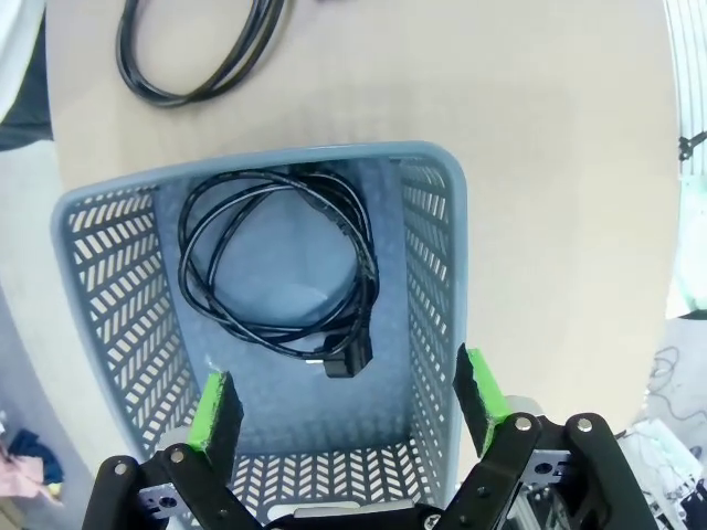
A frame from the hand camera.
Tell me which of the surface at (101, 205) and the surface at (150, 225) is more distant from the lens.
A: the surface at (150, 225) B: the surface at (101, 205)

A: the surface at (150, 225)

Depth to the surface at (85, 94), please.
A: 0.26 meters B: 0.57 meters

A: 0.26 meters

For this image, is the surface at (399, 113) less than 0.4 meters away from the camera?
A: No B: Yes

B: Yes

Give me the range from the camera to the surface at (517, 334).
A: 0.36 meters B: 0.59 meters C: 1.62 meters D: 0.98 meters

A: 0.36 meters

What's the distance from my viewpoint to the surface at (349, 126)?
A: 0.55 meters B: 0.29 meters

B: 0.29 meters

